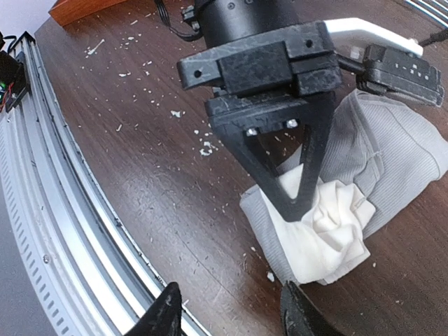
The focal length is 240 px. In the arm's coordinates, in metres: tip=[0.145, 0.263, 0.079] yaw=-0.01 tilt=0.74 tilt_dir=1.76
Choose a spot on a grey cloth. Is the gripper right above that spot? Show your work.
Grey cloth: at (385, 150)
Where the gripper would land: (249, 272)
Gap right in the picture ≈ 0.113 m
Gap up in the picture ≈ 0.082 m
Picture right, in the arm's axes = (cos(yaw), sin(yaw)) = (cos(-0.01), sin(-0.01)) = (1.000, -0.010)
Picture up, in the arm's axes = (-sin(yaw), cos(yaw)) = (0.010, 1.000)
Move = gap right × picture right + gap up × picture up = 0.113 × (1.000, -0.010) + 0.082 × (0.010, 1.000) = (0.114, 0.081) m
Target = tip + move = (0.145, 0.263) + (0.114, 0.081) = (0.259, 0.344) m
Distance to move = √(0.114² + 0.081²) = 0.140 m
Lined up (within 0.02 m)? 0.140 ≥ 0.02, so no
